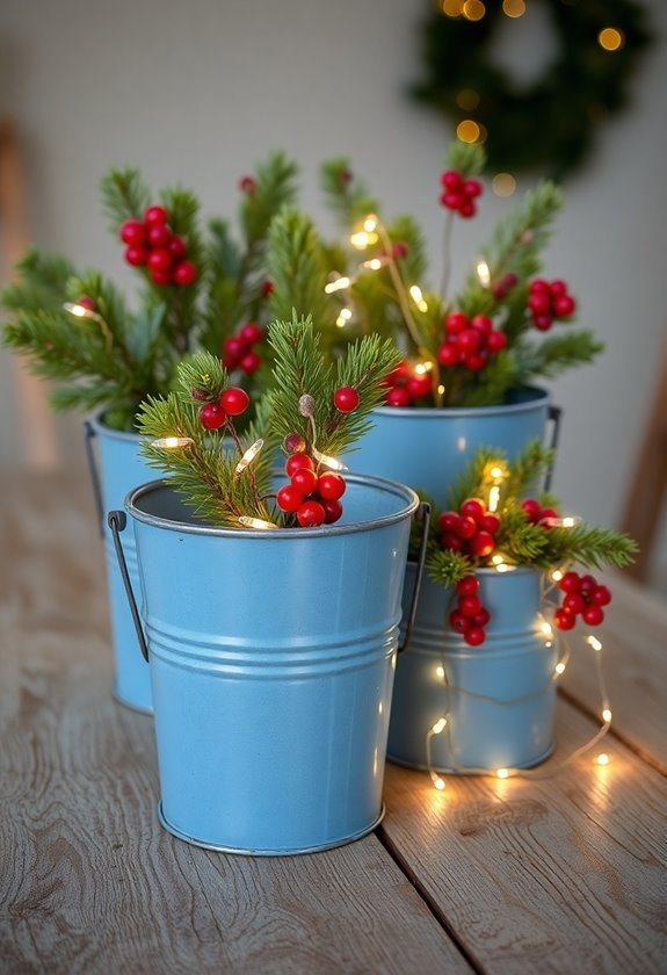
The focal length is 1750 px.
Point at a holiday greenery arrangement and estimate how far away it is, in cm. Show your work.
Location: (419, 315)
Opposite edges: (270, 238), (600, 345)
Size in the image = √((600 - 270)² + (345 - 238)²) = 347 px
Actual size ≈ 18.4 cm
Distance = focal length · actual size / size in the image = 1750 · 18.4 / 347 = 92.8 cm
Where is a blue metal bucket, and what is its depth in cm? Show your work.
Location: (273, 667)
Opposite edges: (266, 852), (276, 532)
Size in the image = √((276 - 266)² + (852 - 532)²) = 320 px
Actual size ≈ 13.4 cm
Distance = focal length · actual size / size in the image = 1750 · 13.4 / 320 = 73.3 cm
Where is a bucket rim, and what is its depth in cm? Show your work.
Location: (277, 532)
Opposite edges: (131, 515), (417, 508)
Size in the image = √((417 - 131)² + (515 - 508)²) = 286 px
Actual size ≈ 11.9 cm
Distance = focal length · actual size / size in the image = 1750 · 11.9 / 286 = 72.8 cm
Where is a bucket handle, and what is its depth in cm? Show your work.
Location: (116, 528)
Opposite edges: (113, 511), (146, 662)
Size in the image = √((146 - 113)² + (662 - 511)²) = 155 px
Actual size ≈ 6.7 cm
Distance = focal length · actual size / size in the image = 1750 · 6.7 / 155 = 75.6 cm
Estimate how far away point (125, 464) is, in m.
0.886
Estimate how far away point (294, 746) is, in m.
0.736
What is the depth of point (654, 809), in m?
0.791
